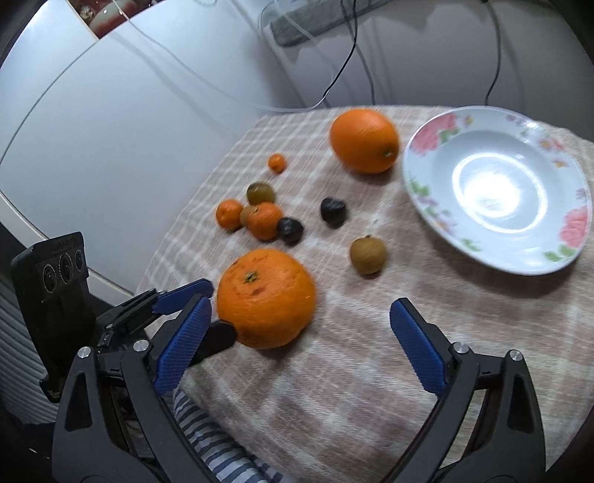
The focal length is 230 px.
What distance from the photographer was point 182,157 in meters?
0.381

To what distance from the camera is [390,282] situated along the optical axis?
0.159 m

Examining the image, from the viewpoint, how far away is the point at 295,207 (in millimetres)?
255

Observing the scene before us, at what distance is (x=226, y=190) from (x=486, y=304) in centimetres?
36.8

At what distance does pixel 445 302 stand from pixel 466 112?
189 mm

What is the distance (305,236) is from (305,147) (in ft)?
0.511

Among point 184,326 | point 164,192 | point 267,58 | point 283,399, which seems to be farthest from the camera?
point 267,58

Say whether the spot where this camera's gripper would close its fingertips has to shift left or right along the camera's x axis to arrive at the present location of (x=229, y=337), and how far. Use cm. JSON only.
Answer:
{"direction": "left", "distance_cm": 4.3}

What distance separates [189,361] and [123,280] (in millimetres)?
388

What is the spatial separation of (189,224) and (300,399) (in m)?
0.322

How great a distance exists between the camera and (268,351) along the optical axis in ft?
0.569

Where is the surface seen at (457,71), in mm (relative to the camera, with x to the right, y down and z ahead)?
(288, -296, 256)

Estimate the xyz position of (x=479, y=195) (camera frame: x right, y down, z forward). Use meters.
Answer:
(0.153, -0.034, 0.148)

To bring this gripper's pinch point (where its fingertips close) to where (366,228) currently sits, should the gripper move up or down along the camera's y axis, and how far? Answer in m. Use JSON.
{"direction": "up", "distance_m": 0.042}

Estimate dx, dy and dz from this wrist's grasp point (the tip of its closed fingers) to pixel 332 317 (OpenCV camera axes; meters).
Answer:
(0.024, 0.027, 0.036)

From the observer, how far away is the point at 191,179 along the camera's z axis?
40.7 cm

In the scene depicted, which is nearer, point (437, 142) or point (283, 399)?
point (283, 399)

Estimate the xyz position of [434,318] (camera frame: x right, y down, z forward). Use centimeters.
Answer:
(9.0, 5.6, 12.7)

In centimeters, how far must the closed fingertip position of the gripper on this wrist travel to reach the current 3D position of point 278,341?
4.3

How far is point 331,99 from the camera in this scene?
50.2 centimetres

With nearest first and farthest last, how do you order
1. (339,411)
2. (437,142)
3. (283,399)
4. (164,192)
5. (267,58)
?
(339,411) < (283,399) < (437,142) < (164,192) < (267,58)

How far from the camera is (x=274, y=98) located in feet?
1.630

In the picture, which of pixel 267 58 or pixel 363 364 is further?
pixel 267 58

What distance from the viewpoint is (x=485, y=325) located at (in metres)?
0.104

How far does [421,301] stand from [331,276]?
3.00 inches

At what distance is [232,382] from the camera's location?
6.66 inches

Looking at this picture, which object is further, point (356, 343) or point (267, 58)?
point (267, 58)
